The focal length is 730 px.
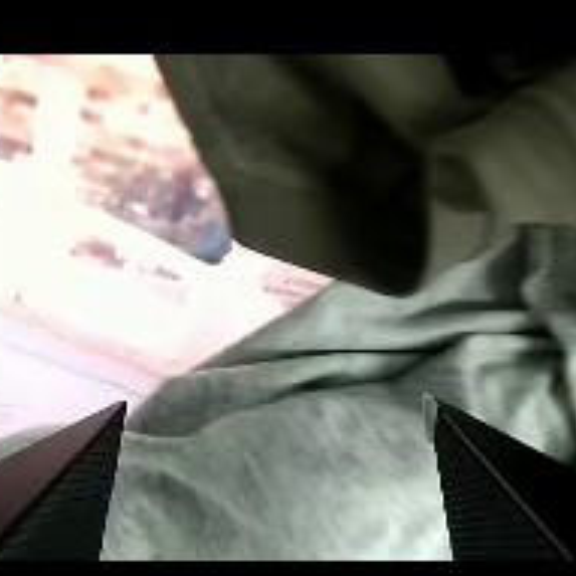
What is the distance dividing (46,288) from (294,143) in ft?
0.271

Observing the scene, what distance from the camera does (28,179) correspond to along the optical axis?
0.636 feet

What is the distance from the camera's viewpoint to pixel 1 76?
0.597ft

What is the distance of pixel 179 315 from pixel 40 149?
6.5 cm

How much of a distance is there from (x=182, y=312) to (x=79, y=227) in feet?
0.137

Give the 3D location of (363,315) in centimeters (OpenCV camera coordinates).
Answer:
(2.5, 0.9, 24.1)

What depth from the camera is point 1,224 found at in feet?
0.643

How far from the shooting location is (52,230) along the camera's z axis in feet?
0.660

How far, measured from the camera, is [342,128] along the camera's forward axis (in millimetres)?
209

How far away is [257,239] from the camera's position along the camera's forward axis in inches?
8.79

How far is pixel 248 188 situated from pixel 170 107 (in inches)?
1.30

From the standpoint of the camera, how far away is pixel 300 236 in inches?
8.80

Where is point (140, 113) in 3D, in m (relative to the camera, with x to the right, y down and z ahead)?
(-0.040, -0.047, 0.197)

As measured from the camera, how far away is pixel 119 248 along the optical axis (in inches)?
8.25

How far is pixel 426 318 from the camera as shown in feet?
0.807

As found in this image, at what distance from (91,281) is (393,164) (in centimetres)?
9.4

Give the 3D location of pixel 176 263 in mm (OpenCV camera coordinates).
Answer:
(-33, -7, 217)
